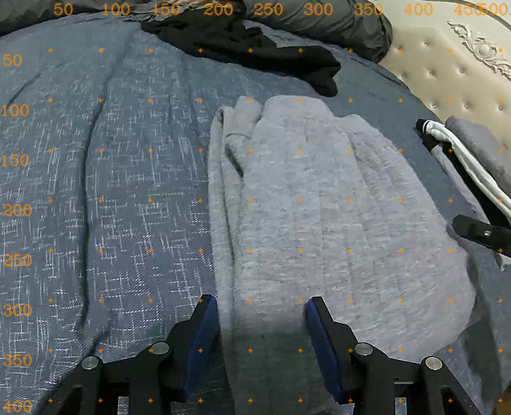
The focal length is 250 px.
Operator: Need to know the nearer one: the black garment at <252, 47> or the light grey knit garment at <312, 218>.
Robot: light grey knit garment
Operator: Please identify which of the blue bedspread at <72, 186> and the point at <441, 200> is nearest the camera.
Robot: blue bedspread at <72, 186>
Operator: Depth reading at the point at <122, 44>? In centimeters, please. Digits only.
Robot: 33.9
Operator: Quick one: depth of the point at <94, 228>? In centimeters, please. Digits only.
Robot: 14.9
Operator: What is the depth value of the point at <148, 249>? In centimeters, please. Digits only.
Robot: 15.7
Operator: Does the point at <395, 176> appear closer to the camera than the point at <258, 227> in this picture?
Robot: No.
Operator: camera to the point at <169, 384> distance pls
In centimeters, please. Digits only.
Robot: 5.6
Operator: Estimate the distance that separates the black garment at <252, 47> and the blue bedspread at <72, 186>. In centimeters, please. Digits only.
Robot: 38.8
